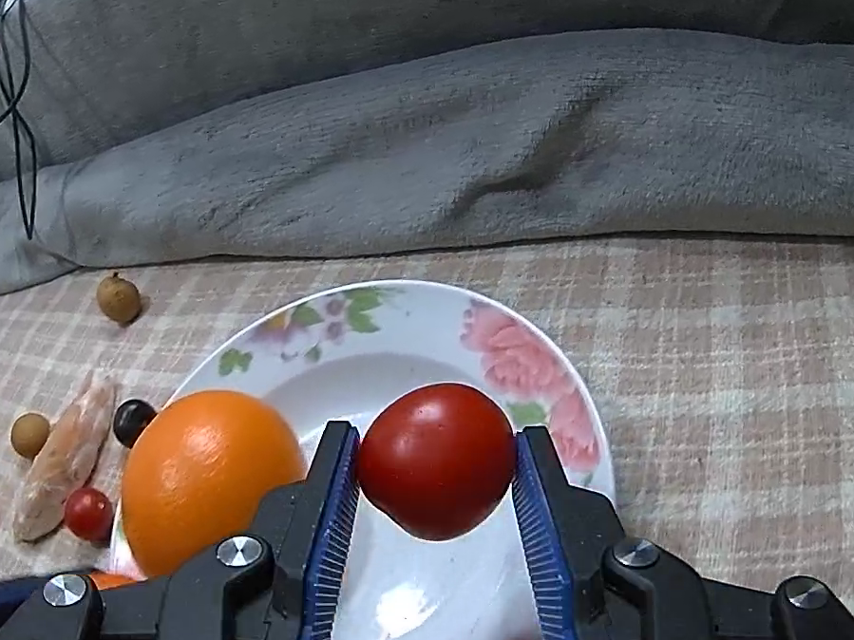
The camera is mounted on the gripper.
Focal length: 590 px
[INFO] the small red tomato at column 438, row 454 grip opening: 1.2in
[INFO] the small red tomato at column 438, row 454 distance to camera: 4.3in
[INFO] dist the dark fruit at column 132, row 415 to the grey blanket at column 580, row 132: 9.4in
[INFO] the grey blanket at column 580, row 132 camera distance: 9.1in
